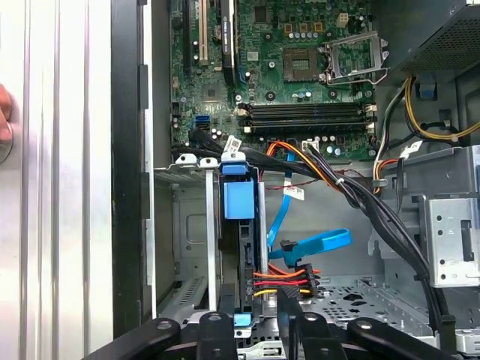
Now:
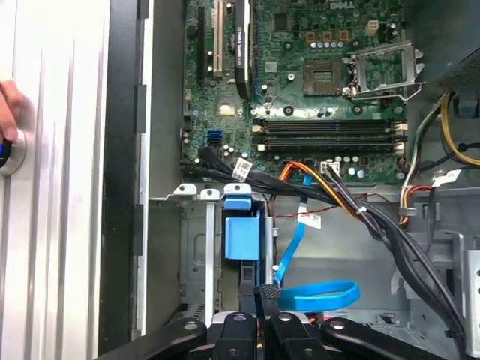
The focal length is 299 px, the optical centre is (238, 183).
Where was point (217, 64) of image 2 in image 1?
[202, 53]
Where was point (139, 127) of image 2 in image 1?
[142, 103]
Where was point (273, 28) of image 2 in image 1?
[253, 20]
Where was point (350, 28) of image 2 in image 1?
[323, 20]
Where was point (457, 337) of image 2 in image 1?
[423, 278]
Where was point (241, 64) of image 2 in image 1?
[227, 50]
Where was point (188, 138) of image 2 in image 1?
[178, 123]
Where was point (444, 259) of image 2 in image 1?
[412, 226]
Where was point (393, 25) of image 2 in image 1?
[361, 18]
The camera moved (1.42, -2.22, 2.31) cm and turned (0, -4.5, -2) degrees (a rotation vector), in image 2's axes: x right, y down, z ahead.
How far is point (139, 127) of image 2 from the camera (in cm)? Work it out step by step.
Same point in image 1: (142, 103)
Lens distortion: small
Corrected for the turn = (142, 103) rotated by (0, 4.5, 2) degrees = (170, 102)
Parallax in x = 170 − 139 = 31 px
Pixels from centre = 170 − 238 = -68 px
Depth = (focal length × move right − pixels from centre × move ahead) / parallax = (299 × 1.42 − (-68) × 2.31) / 31 = (424.58 − (-157.08)) / 31 = 581.66 / 31 = 18.8 cm
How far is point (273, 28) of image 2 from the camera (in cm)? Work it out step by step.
Same point in image 1: (253, 20)
Lens distortion: small
Corrected for the turn = (253, 20) rotated by (0, 4.5, 2) degrees = (282, 20)
Parallax in x = 282 − 273 = 9 px, too small to triangulate
Depth ≈ 34.0 cm
